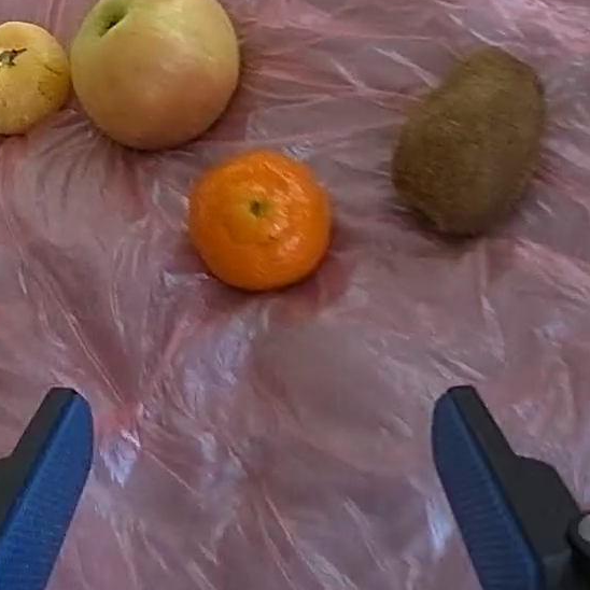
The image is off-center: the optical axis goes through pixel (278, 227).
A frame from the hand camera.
[request] What is the 3D position of the kiwi relative to the camera, given as x, y, z in inches with axes x right, y down, z forward?
[reply] (2.6, -1.1, 8.0)
[request] Express the location of the tangerine relative to the camera as a 3D vector in inches, with the axes being x right, y down, z forward.
[reply] (0.0, -0.1, 7.9)
